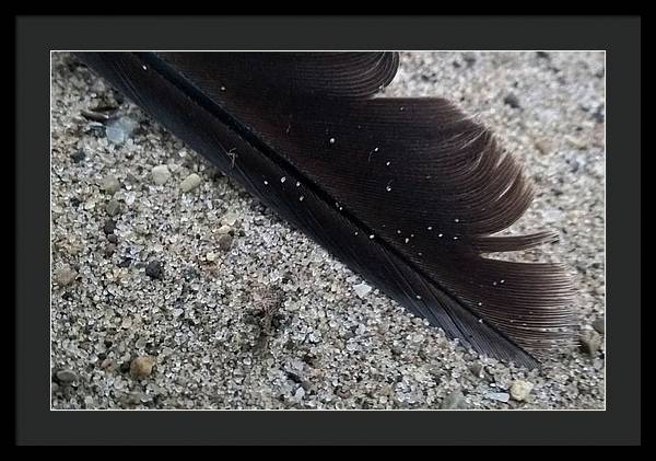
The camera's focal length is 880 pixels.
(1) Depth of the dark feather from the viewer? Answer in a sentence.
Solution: That's 15.2 cm.
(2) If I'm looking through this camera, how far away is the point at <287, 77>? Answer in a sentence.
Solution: The camera is 15.2 cm from the point at <287, 77>.
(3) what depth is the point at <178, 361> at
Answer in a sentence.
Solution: I'd say 15.5 cm.
